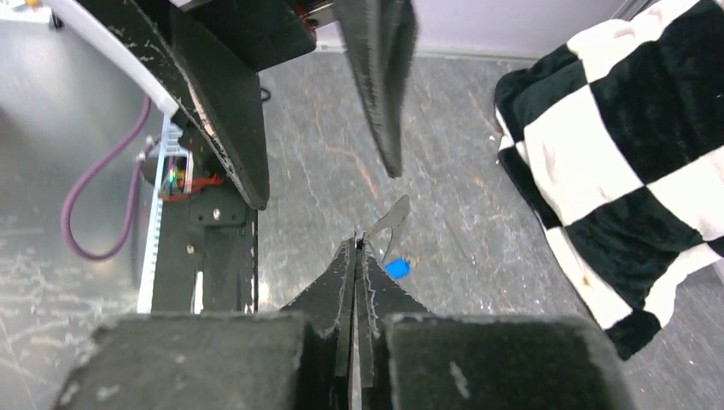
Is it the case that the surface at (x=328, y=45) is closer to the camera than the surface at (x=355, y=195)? No
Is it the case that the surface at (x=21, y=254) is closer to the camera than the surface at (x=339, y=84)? Yes
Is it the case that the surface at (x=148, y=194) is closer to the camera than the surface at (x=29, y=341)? No
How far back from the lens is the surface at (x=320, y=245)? 48.4cm
